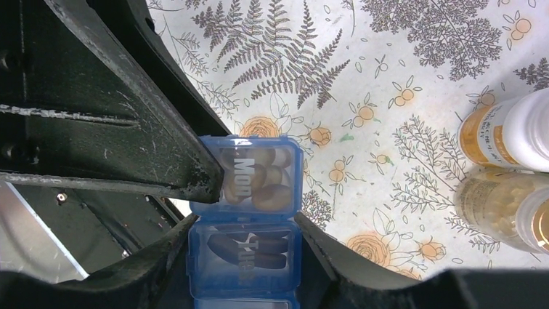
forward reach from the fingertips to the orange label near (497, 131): 6.8 cm.
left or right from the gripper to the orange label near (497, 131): Right.
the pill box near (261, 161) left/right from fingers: 0.6 cm right.
